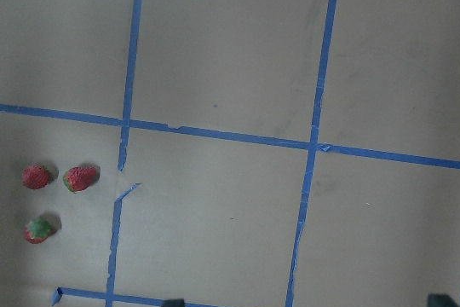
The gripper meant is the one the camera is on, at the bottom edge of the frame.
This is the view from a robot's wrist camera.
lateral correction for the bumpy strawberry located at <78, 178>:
left
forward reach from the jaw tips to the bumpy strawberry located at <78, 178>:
13 in
